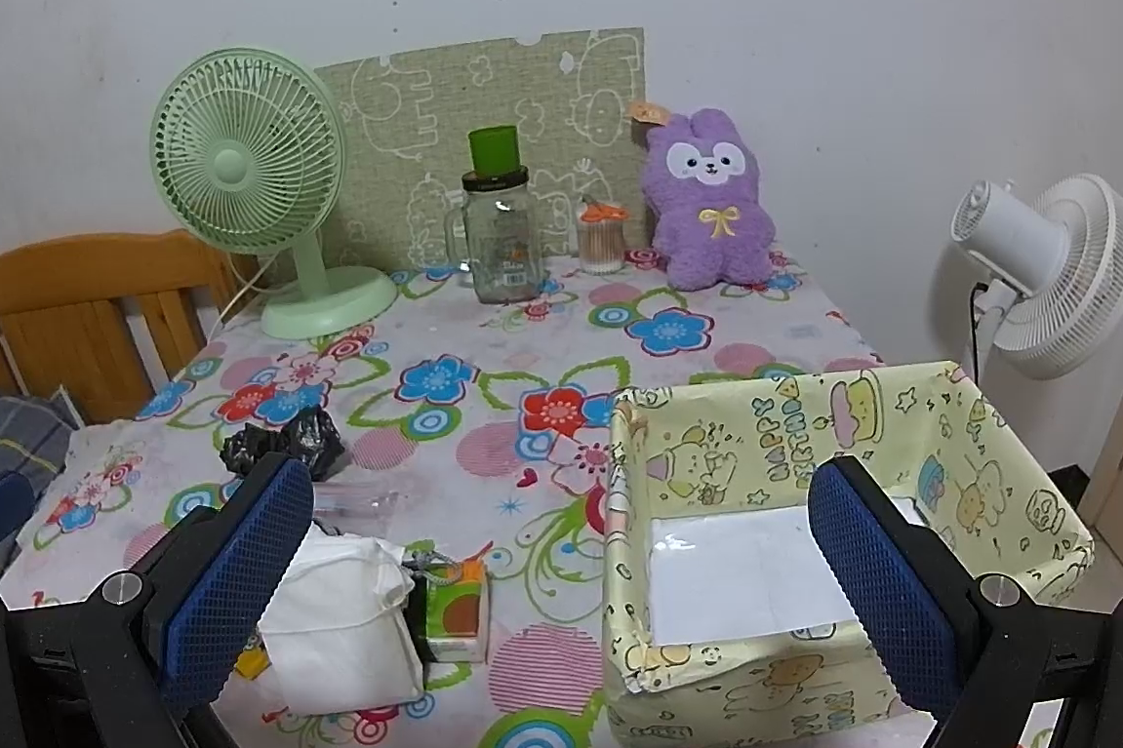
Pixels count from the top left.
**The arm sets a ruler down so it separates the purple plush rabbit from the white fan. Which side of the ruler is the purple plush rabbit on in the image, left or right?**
Left.

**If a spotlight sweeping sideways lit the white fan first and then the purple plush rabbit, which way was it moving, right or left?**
Left.

